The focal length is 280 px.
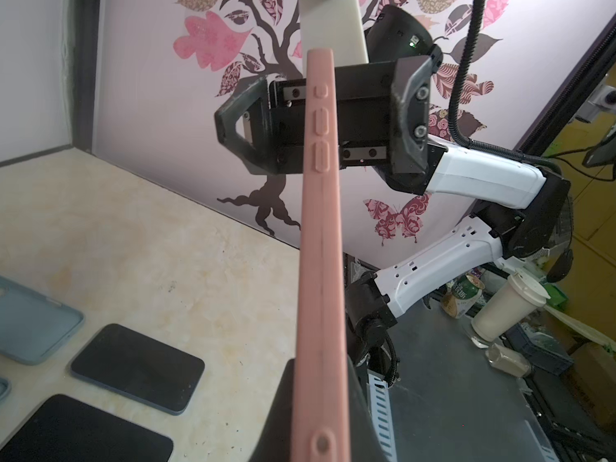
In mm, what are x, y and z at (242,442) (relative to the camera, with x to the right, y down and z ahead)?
(-81, 248, 364)

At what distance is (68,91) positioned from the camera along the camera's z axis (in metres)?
0.671

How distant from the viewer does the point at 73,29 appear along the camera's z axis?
2.015ft

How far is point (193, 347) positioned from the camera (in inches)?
16.96

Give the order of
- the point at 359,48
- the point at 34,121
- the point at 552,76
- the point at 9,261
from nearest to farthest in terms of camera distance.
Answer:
the point at 359,48 < the point at 9,261 < the point at 552,76 < the point at 34,121

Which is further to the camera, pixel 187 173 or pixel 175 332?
pixel 187 173

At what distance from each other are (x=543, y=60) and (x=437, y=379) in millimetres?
656

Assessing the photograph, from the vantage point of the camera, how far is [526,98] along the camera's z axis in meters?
0.582

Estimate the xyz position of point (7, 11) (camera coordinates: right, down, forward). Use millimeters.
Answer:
(-555, -379, 502)

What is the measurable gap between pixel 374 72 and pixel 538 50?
62.2 centimetres

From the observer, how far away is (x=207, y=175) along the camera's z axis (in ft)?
2.484

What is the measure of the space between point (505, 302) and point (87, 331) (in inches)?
34.01

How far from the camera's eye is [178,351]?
0.411m

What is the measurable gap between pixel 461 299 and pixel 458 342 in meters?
0.104

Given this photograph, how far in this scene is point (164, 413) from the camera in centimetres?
35.6

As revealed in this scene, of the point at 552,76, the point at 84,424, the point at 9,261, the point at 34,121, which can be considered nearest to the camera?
the point at 84,424

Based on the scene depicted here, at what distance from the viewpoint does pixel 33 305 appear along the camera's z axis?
0.386 m

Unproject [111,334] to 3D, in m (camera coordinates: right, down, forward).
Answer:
(-0.265, 0.130, 0.388)

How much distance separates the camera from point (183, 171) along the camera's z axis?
761 millimetres

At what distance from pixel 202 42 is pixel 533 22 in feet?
2.293

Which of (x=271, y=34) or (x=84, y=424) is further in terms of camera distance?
(x=271, y=34)

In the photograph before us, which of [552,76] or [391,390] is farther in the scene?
[552,76]

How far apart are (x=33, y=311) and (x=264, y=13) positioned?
2.071ft
